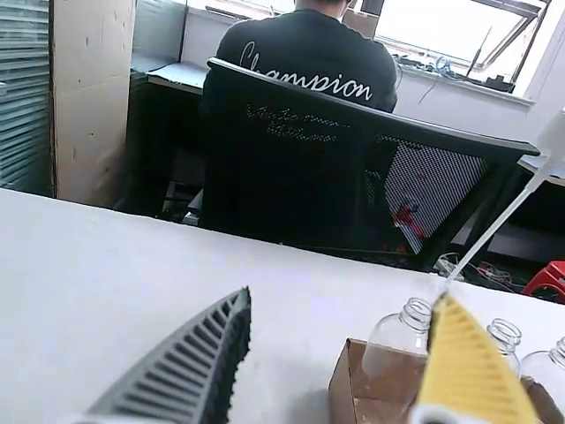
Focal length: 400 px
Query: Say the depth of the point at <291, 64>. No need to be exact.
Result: 34 inches
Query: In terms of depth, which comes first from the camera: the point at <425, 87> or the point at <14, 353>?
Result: the point at <14, 353>
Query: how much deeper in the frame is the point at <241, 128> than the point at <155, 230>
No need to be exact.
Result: 4 inches
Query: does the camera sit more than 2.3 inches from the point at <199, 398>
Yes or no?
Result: yes
